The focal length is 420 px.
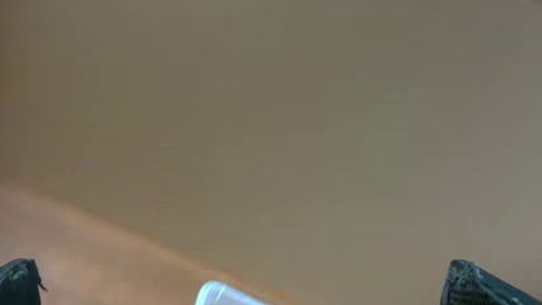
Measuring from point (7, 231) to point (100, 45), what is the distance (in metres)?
0.376

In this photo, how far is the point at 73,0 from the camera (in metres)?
0.708

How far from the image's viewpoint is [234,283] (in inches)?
35.52

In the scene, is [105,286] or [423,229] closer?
[105,286]

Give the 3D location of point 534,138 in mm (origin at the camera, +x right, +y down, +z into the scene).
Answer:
(473, -25, 781)

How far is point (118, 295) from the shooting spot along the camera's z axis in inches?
28.66

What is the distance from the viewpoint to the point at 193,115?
2.581 feet

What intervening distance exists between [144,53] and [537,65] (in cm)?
68.3

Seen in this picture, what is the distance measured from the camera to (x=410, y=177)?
0.821 metres

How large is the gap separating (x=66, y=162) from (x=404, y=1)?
70.5 cm

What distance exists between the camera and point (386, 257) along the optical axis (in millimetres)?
896

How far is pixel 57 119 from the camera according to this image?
79.7cm

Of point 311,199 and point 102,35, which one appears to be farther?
point 311,199

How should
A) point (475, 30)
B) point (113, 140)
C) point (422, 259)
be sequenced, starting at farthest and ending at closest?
point (422, 259) > point (113, 140) > point (475, 30)

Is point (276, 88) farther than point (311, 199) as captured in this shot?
No

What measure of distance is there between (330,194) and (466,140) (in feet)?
0.875

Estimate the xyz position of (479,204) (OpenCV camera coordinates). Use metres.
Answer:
(0.400, 0.100, 0.840)

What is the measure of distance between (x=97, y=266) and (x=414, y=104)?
0.647 metres

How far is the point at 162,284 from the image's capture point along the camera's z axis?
0.800 metres

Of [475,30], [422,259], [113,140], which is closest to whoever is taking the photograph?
[475,30]

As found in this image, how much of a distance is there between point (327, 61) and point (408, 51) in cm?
13.6

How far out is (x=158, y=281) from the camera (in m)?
0.801

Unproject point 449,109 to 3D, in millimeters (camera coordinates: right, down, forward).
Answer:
(316, -78, 764)
